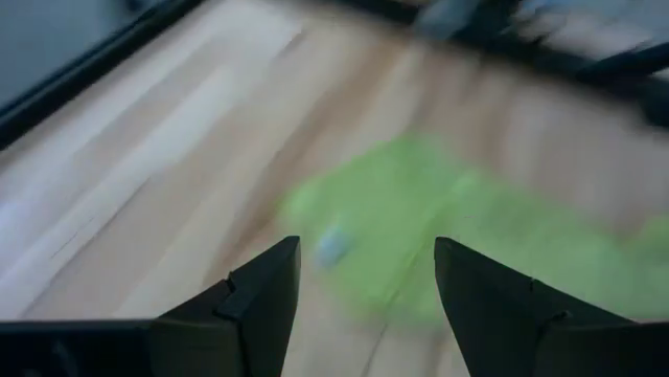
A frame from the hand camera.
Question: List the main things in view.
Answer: black gripper jaws, green cloth-like item, small pale blue spot, wood-grain surface, dark bars

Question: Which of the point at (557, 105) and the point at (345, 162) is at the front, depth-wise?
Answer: the point at (345, 162)

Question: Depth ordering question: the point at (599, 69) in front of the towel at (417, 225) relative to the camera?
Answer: no

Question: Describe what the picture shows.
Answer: A blurry view past two black gripper jaws shows a green cloth-like item with a small pale blue spot on a light wood-grain surface, with dark bars near the top.

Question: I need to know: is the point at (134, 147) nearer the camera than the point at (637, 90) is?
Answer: yes

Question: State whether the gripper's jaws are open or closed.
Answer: open

